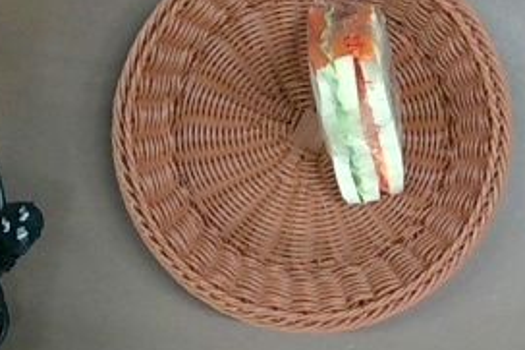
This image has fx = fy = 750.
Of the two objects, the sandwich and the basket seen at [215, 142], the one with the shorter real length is the sandwich.
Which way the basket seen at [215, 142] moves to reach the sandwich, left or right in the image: right.
